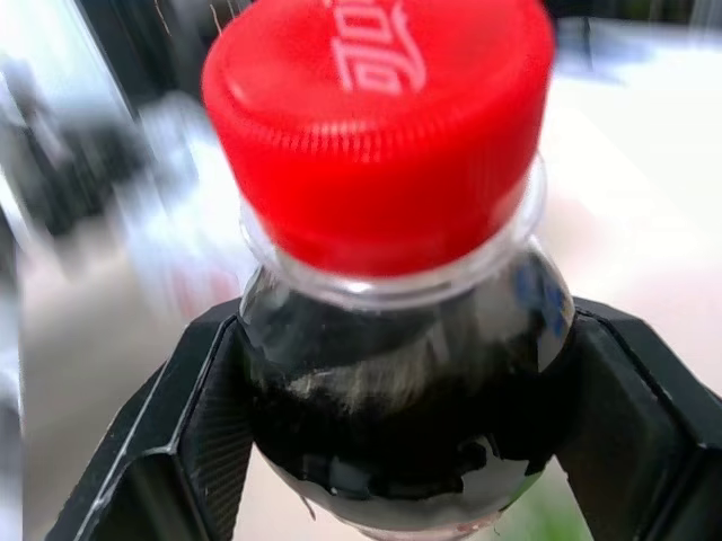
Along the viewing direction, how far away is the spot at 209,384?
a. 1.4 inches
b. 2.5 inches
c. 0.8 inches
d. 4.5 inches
b

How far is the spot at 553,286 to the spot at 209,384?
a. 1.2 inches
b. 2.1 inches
b

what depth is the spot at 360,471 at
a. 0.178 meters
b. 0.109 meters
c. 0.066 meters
c

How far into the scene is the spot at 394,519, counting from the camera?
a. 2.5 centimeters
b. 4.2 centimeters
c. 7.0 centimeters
c

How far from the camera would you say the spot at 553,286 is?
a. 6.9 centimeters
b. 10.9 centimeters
a

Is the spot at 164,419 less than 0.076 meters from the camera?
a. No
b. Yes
b

